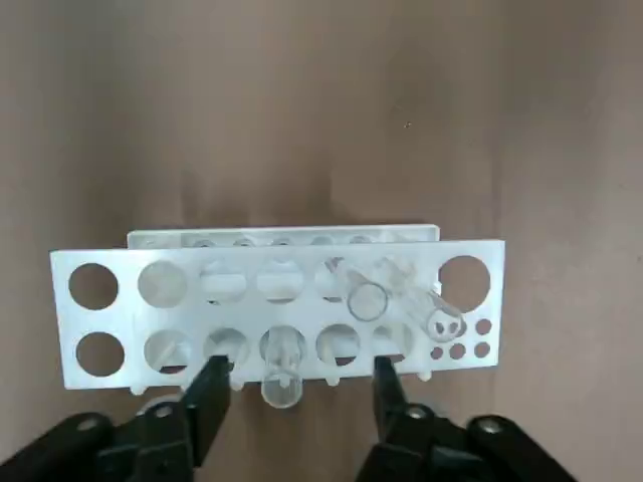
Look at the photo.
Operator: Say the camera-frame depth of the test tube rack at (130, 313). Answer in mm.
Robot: Looks like 182 millimeters.
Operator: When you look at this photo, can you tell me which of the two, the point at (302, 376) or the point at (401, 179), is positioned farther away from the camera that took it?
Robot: The point at (401, 179) is further.
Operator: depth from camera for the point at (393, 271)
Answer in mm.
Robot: 194 millimeters, roughly.
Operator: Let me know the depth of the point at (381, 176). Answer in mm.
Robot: Roughly 278 millimeters.
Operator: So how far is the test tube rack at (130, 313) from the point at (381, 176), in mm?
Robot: Somewhere around 182 millimeters.
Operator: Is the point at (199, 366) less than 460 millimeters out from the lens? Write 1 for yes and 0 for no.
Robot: 1
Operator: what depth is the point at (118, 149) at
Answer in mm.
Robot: It's 259 millimeters away.
